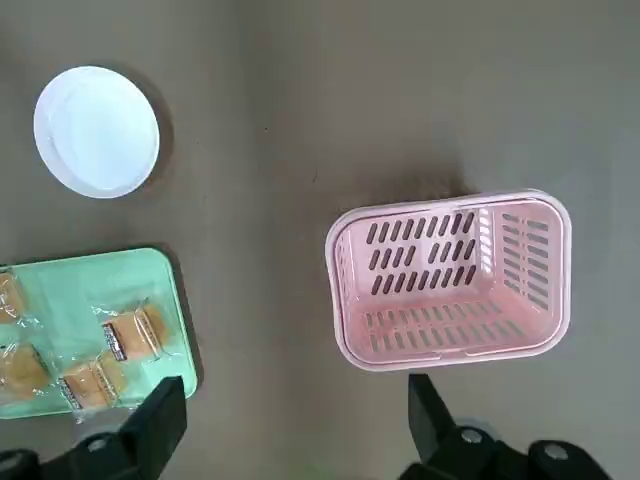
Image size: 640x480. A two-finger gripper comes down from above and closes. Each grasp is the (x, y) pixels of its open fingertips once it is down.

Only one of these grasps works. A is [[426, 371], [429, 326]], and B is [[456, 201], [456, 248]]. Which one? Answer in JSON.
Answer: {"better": "A", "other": "too_narrow"}

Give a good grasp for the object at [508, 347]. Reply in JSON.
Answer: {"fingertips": [[438, 189], [444, 214]]}

